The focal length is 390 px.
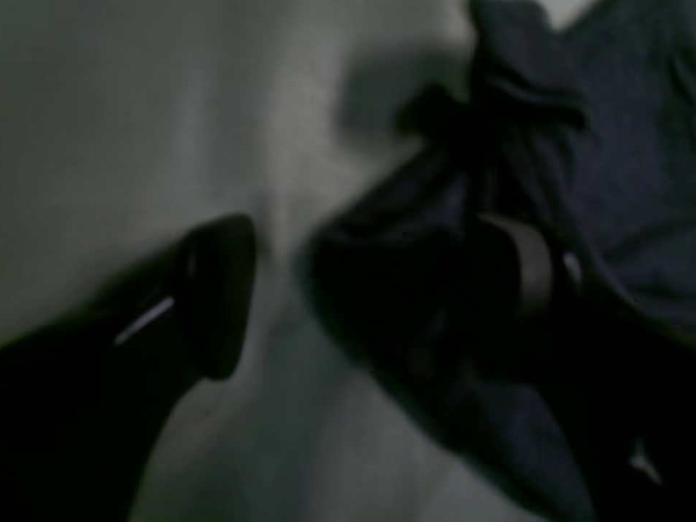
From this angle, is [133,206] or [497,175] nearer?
[133,206]

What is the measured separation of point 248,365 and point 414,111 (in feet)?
0.323

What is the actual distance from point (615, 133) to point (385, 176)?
0.407 ft

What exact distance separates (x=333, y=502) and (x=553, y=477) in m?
0.081

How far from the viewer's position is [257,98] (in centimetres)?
11.9

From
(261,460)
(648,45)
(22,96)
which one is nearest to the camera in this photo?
(22,96)

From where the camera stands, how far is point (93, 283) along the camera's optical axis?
0.339ft

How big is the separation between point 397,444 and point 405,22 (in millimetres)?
149

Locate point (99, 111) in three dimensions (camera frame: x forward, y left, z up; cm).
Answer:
(10.3, 6.4, 3.8)

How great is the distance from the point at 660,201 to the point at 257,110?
0.193 metres

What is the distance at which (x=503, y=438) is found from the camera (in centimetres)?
13.6

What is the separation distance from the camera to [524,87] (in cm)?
14.2

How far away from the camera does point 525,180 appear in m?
0.145

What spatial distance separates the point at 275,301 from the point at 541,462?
0.368 ft

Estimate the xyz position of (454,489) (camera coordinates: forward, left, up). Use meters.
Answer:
(0.136, -0.038, -0.081)

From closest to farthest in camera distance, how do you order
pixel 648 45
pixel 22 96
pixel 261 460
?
pixel 22 96 < pixel 261 460 < pixel 648 45

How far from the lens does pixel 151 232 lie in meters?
0.108

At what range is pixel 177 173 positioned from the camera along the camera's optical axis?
11.1 cm

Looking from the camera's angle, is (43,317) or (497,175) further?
(497,175)

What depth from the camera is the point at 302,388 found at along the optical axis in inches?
4.93

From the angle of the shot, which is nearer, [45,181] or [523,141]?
[45,181]

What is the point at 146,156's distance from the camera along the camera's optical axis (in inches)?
4.24

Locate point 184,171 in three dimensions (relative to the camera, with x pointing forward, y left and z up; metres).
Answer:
(0.112, 0.045, 0.025)
